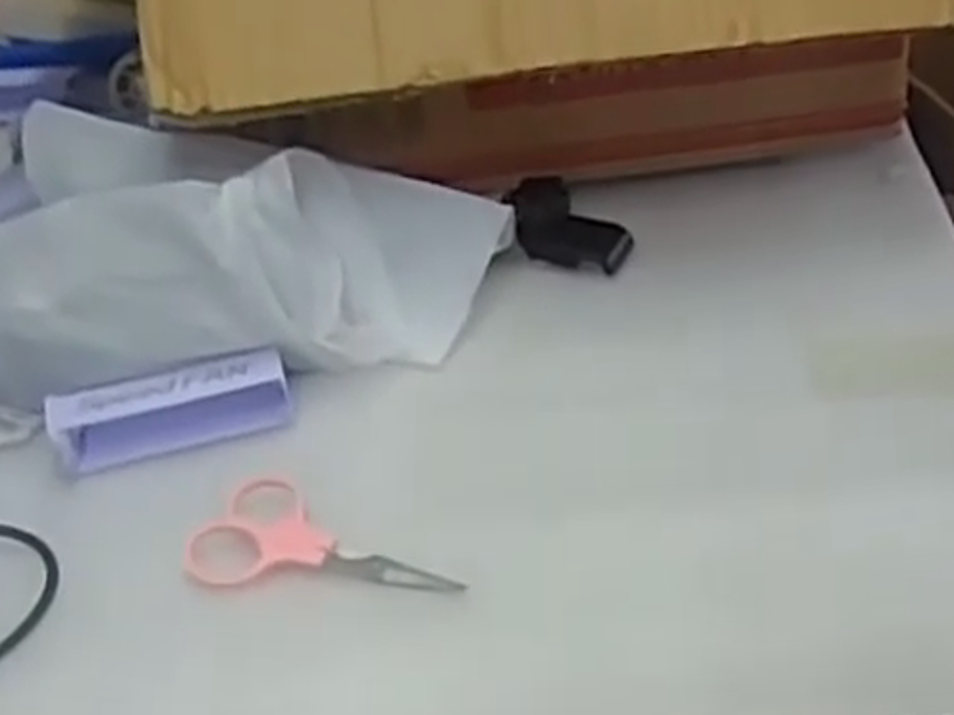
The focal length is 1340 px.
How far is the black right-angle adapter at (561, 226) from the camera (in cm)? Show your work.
Endpoints: (510, 192), (617, 274)
Physical span ≈ 6.8 cm
Span in the image = √((617 - 510)² + (274 - 192)²) = 135 px
Distance = focal length · physical span / span in the image = 1340 · 6.8 / 135 = 67.5 cm
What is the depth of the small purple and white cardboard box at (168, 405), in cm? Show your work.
Endpoints: (50, 439), (289, 384)
Physical span ≈ 10.7 cm
Span in the image = √((289 - 50)² + (439 - 384)²) = 245 px
Distance = focal length · physical span / span in the image = 1340 · 10.7 / 245 = 58.5 cm
